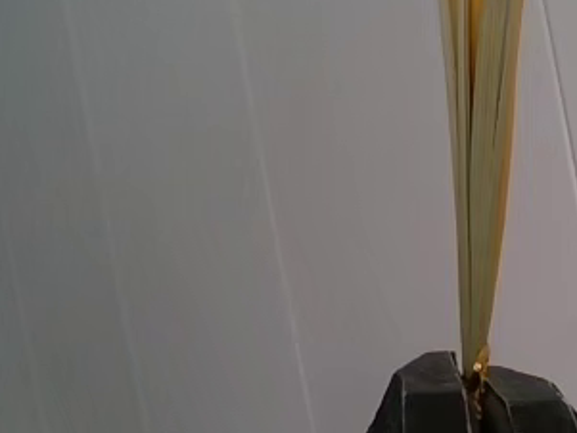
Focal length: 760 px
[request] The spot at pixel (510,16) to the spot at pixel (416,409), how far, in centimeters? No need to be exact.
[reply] 5 cm.
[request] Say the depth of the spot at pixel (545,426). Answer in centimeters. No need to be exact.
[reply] 7 cm.
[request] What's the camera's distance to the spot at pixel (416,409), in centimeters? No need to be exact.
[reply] 7 cm.
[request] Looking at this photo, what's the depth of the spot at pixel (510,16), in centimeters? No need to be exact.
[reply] 9 cm.
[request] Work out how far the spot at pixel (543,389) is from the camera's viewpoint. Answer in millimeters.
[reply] 75 mm.
